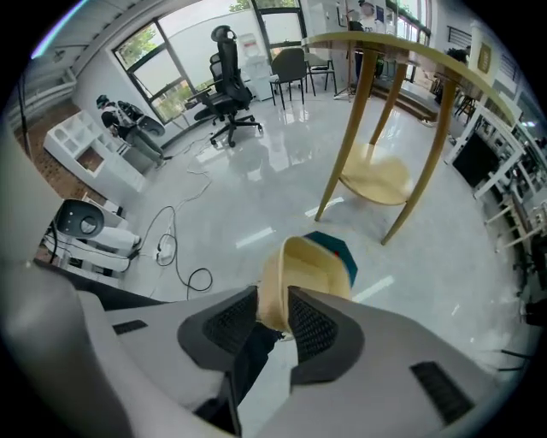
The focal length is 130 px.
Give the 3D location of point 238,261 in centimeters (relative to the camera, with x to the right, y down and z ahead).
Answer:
(-19.6, 22.4, 68.7)

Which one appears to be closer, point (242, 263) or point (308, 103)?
point (242, 263)

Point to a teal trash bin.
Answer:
(339, 251)

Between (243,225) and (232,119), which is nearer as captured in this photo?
(243,225)

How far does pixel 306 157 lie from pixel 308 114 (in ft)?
3.258

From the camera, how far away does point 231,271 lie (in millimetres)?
666

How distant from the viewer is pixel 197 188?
1063 mm

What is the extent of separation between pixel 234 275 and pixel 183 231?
1.871 feet

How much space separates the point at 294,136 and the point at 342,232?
3.443ft

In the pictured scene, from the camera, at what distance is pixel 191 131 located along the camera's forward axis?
6.831ft

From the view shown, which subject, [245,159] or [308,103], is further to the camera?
[308,103]

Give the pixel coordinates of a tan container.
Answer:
[312, 265]

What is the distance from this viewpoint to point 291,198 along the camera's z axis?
81.0cm

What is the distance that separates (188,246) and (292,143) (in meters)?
1.232

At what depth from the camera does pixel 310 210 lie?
74.3cm

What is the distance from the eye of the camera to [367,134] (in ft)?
3.283

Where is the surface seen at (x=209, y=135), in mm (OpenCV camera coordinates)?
(-935, -1263, 1582)

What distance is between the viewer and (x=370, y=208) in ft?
2.225

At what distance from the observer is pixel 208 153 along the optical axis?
1338 millimetres
